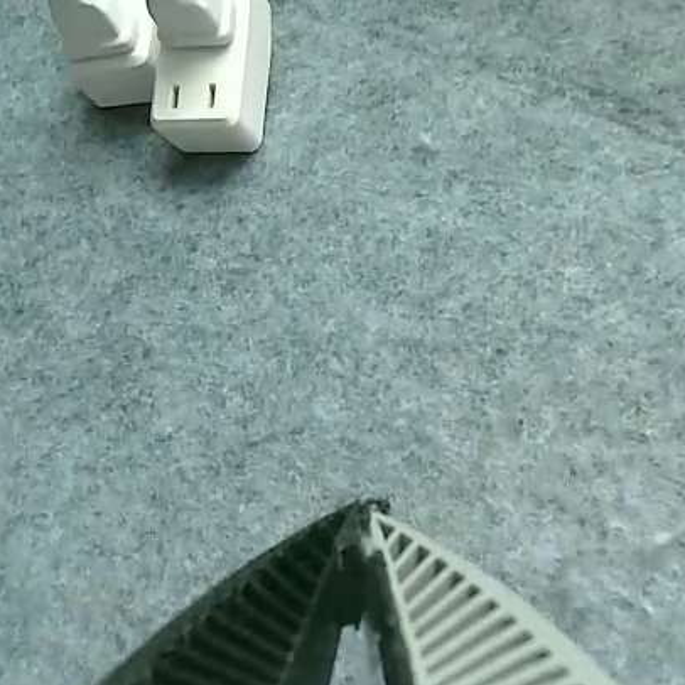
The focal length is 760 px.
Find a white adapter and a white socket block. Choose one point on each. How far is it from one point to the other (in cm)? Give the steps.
White adapter: at (108, 34), depth ≈ 22.6 cm
White socket block: at (210, 100), depth ≈ 22.3 cm
Difference in the image plane ≈ 3.7 cm
Depth difference = 22.6 - 22.3 = 0.3 cm
Distance = sqrt(difference in the image plane^2 + depth difference^2) = sqrt(3.7^2 + 0.3^2) = 3.7 cm
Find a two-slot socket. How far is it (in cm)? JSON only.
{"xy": [176, 88], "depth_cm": 22.5}
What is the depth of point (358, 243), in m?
0.220
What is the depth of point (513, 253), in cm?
20.8
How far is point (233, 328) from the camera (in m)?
0.222
